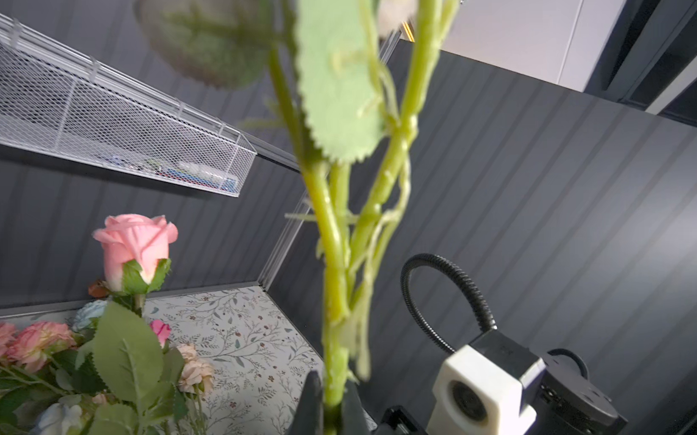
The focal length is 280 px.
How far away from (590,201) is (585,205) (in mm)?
10

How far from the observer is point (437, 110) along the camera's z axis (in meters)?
0.847

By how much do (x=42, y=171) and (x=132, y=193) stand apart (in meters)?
0.146

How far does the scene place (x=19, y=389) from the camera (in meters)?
0.361

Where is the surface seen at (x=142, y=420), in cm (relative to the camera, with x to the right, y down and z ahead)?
(-14.5, 13.3, 18.5)

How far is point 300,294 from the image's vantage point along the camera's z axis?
102.6 centimetres

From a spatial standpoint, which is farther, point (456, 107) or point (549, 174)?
point (456, 107)

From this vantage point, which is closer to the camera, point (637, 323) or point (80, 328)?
point (80, 328)

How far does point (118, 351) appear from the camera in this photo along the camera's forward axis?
0.178 meters

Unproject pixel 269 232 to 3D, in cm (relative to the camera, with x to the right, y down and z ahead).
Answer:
(-28.4, 5.1, 99.3)

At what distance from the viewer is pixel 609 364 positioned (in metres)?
0.635

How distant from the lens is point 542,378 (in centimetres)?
15.3

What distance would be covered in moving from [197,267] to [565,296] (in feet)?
3.117

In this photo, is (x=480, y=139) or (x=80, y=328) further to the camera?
(x=480, y=139)

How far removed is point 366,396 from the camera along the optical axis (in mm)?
870

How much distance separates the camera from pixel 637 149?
0.647m

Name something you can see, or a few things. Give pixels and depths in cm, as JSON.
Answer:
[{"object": "stem", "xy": [332, 255], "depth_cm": 6.0}]

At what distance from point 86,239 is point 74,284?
0.113 meters
